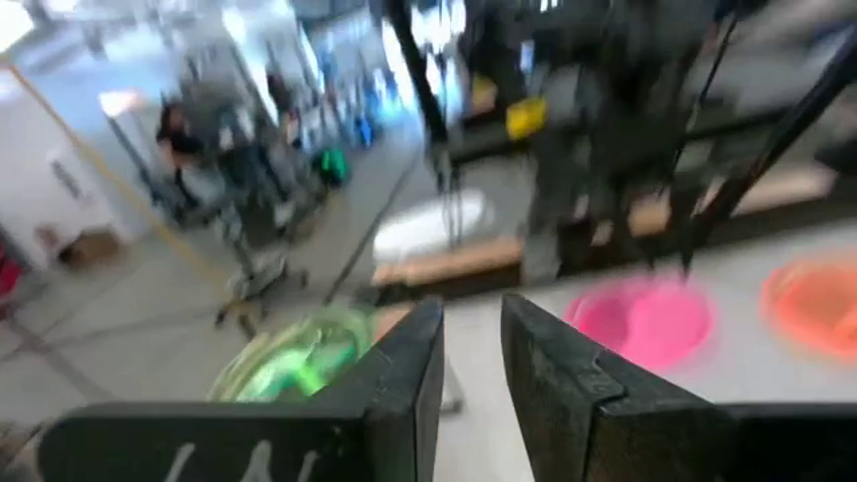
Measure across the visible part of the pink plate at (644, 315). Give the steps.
Real span ≈ 14.3 cm
Edge pixels: (599, 289), (698, 345)
Apparent span = √((698 - 599)² + (345 - 289)²) = 114 px
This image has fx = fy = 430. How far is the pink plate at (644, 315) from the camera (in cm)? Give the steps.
Distance from the camera = focal length × real span / apparent span = 430 × 14.3 / 114 = 53.9 cm
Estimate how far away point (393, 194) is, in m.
3.969
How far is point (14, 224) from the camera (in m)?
4.738
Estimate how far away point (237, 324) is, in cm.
274.8
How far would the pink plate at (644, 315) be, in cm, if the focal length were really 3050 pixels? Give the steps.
Distance from the camera = focal length × real span / apparent span = 3050 × 14.3 / 114 = 382.6 cm
